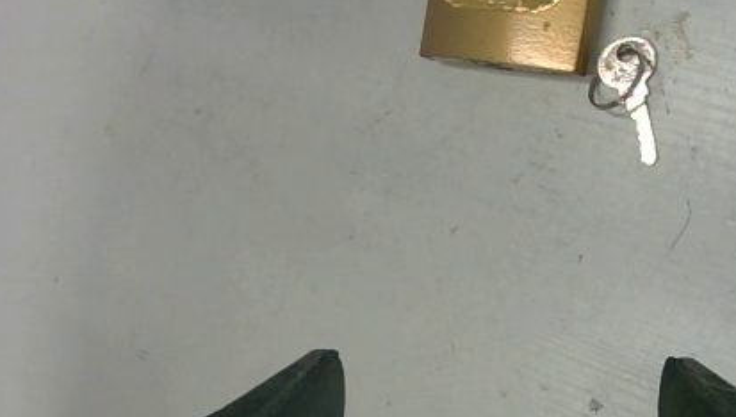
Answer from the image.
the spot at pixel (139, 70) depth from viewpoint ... 42.9 cm
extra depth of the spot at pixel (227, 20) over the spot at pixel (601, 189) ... 12.8 cm
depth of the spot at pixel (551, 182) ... 27.2 cm
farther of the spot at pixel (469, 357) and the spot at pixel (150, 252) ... the spot at pixel (150, 252)
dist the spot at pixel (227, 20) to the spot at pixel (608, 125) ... 20.2 cm
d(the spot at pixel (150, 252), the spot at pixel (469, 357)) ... 19.9 cm
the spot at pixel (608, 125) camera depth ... 25.8 cm
